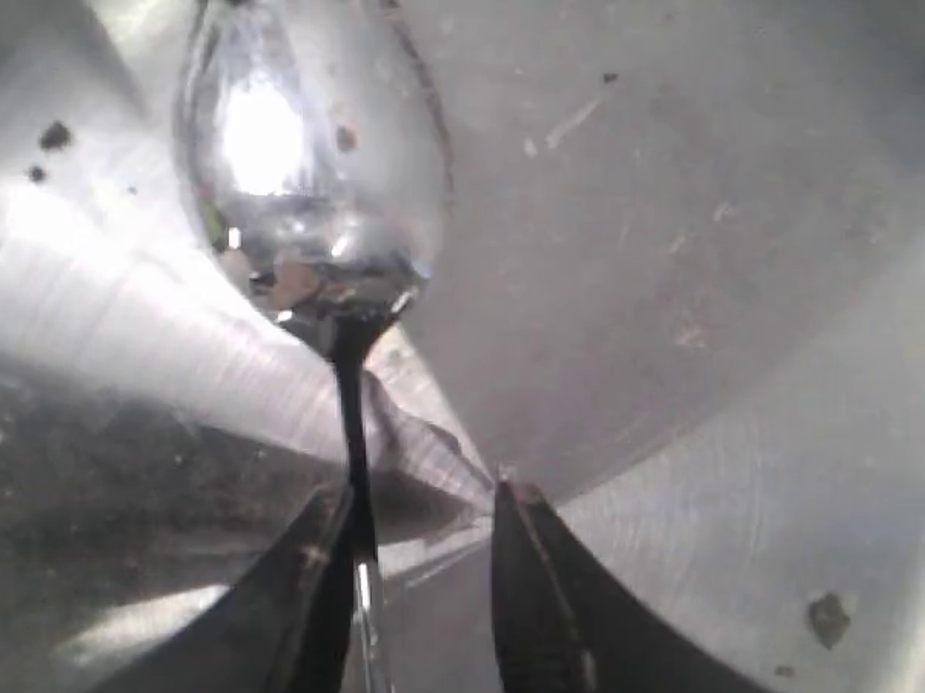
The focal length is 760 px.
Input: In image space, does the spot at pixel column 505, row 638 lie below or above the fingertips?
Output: below
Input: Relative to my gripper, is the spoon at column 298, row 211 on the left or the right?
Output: left
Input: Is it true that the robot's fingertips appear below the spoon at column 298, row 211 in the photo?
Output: yes
